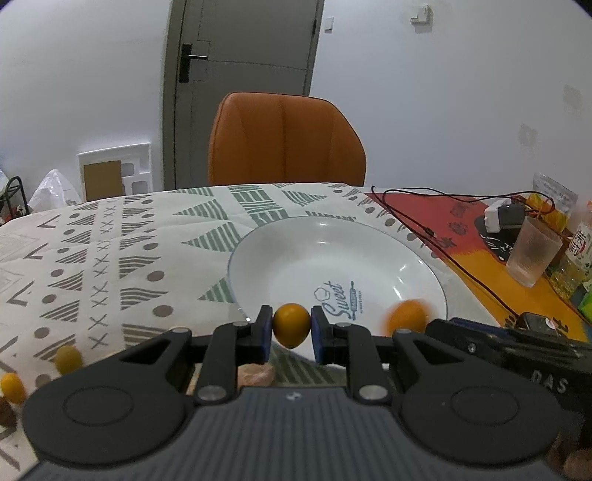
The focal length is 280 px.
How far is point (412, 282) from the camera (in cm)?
27.4
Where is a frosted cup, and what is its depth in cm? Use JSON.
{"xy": [525, 271], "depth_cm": 34.1}
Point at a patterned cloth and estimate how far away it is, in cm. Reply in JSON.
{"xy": [101, 276], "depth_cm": 23.7}
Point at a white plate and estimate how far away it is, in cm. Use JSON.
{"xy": [350, 268], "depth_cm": 30.8}
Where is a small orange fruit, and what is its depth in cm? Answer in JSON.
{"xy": [291, 319], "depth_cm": 12.8}
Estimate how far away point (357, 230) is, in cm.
32.2
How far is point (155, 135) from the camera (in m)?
1.343
